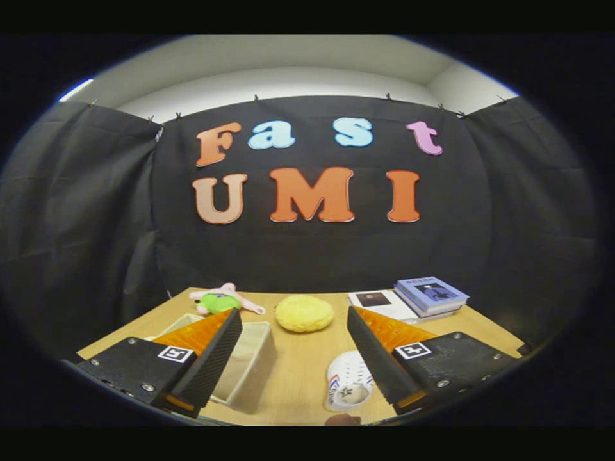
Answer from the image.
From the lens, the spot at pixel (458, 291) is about 54.4 centimeters away.
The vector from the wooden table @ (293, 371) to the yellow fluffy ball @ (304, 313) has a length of 18.2 centimeters.
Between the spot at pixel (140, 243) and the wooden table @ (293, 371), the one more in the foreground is the wooden table @ (293, 371).
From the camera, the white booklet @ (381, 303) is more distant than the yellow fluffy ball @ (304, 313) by 14.6 centimeters.
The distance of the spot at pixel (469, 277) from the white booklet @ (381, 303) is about 66.2 centimeters.
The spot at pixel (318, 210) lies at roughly 93.0 centimeters from the camera.
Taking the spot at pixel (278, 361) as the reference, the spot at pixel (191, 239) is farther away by 58.9 centimeters.
